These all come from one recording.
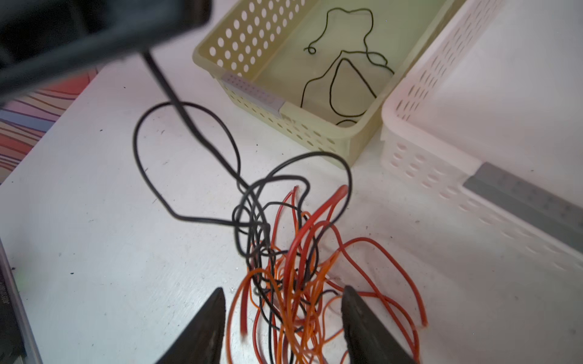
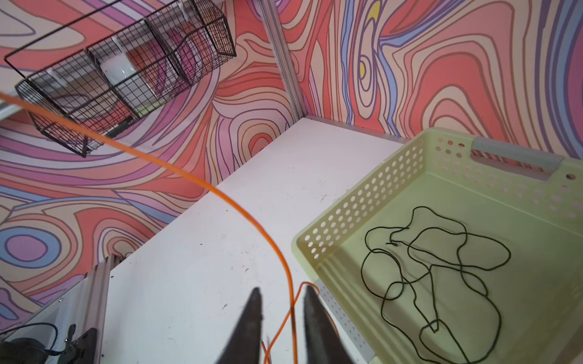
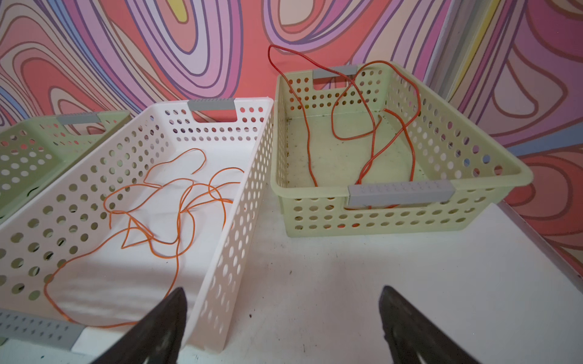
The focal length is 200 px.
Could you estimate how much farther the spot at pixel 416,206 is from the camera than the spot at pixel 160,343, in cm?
11.4

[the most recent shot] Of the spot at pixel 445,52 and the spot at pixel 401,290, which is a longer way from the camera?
spot at pixel 445,52

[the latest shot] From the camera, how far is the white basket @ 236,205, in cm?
16.5

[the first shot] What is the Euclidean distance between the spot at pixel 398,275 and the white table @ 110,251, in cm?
34.3

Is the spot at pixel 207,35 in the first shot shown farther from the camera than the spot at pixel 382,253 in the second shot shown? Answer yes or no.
No

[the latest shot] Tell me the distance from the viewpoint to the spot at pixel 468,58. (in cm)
33.9

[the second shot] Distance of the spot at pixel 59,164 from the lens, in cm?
46.9

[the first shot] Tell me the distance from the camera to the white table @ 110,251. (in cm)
27.3

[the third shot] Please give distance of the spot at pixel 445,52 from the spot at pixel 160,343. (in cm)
51.0

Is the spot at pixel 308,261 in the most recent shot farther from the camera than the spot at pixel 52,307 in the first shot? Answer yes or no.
No

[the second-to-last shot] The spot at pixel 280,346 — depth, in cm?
27.8

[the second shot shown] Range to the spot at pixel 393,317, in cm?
25.0

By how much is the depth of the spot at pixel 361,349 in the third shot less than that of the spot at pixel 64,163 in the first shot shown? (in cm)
21.7

